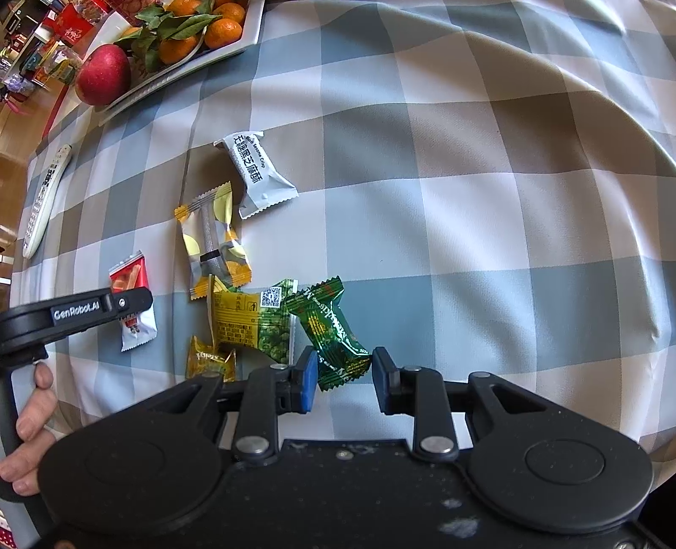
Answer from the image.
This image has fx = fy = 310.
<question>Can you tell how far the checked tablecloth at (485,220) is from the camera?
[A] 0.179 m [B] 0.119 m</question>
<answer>A</answer>
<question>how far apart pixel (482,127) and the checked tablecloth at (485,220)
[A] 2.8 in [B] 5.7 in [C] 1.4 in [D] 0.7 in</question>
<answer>A</answer>
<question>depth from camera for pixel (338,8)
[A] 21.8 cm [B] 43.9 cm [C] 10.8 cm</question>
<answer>A</answer>
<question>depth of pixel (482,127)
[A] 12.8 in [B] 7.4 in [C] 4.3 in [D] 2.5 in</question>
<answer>B</answer>
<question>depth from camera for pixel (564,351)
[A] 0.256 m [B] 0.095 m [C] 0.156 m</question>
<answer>C</answer>
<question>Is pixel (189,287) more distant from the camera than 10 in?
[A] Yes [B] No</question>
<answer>B</answer>
